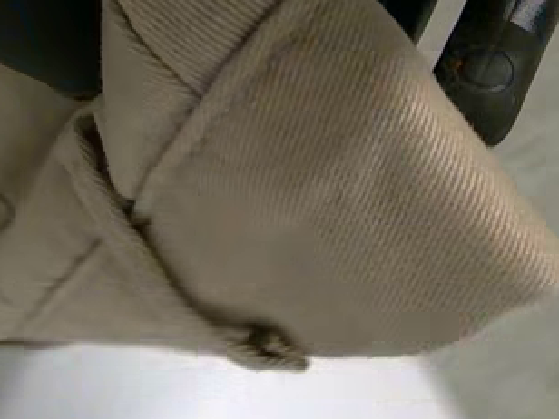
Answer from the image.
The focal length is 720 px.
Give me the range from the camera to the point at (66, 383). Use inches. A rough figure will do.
Approximately 14 inches.

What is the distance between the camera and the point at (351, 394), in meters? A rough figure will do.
Maybe 0.57 meters.

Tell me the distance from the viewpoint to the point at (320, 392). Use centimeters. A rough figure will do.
Roughly 53 centimeters from the viewpoint.

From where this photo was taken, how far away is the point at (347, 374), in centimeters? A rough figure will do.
That's 58 centimeters.

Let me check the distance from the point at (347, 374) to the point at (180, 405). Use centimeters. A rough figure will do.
My estimate is 20 centimeters.

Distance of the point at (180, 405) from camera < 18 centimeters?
no

